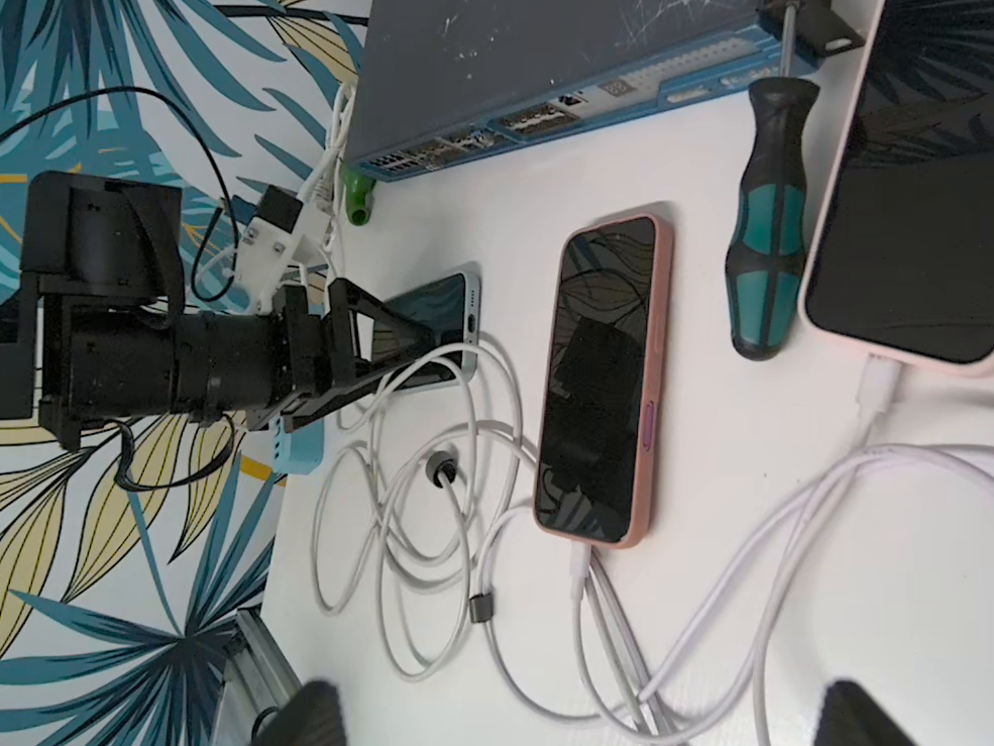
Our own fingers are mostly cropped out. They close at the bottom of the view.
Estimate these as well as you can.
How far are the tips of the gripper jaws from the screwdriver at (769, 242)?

Looks like 19.2 cm.

